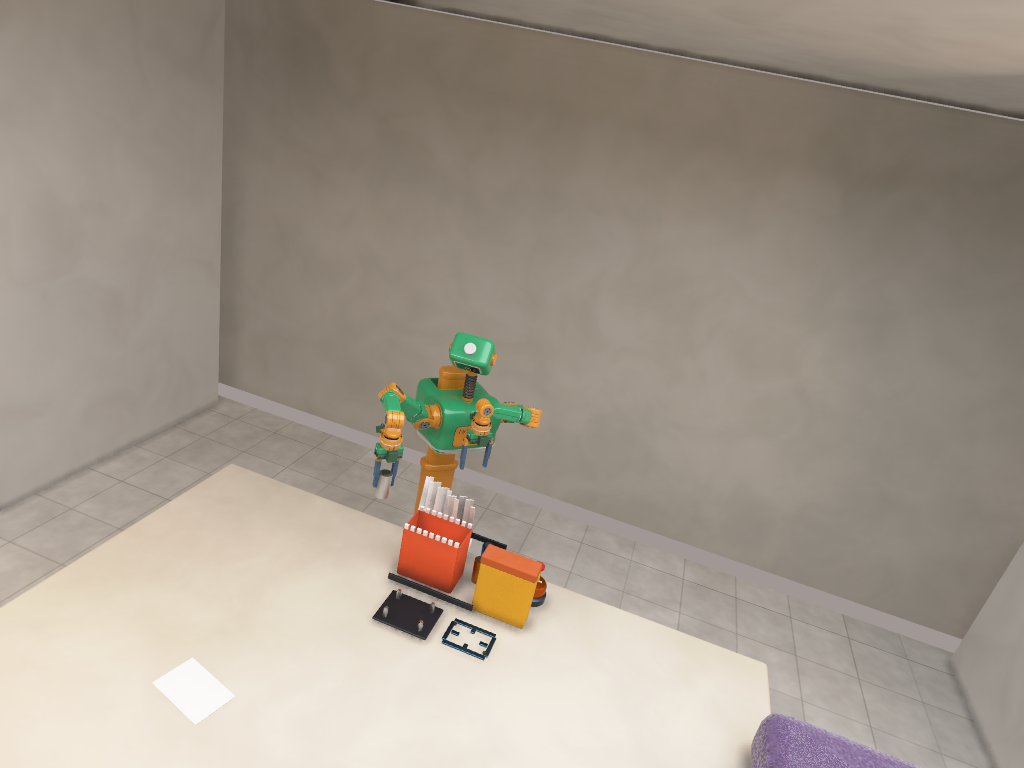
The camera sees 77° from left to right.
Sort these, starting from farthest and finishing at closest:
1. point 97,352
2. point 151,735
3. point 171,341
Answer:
point 171,341 > point 97,352 > point 151,735

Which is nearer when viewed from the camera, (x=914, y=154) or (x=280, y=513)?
(x=280, y=513)

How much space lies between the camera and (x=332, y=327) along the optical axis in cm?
423.8

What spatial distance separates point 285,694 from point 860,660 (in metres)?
2.964

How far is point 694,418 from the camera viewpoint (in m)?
3.694

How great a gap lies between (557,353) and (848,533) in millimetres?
1940

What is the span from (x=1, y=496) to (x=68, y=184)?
1.514m

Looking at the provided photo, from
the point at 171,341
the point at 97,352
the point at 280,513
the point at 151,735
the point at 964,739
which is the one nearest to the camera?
the point at 151,735

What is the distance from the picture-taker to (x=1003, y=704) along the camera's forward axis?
2.912 metres

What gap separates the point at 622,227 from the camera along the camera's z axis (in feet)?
11.386

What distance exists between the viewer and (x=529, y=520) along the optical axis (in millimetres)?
3871

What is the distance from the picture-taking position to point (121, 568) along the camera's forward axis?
1941mm

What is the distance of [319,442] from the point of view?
13.809 ft

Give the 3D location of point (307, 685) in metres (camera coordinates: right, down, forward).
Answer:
(-0.541, 0.798, 1.701)

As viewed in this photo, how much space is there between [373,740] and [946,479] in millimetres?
3208

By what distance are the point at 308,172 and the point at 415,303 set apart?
102.3cm

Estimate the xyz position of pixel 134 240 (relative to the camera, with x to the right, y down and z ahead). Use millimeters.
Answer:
(-1976, -751, 3364)

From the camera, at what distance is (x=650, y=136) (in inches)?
129.24

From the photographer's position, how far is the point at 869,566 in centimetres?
366.4

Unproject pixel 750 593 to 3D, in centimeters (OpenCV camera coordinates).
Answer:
(135.2, 118.8, 364.3)

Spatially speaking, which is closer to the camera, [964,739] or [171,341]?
[964,739]

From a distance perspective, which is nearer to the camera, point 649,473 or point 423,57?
point 423,57

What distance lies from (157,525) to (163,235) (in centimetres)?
203.7
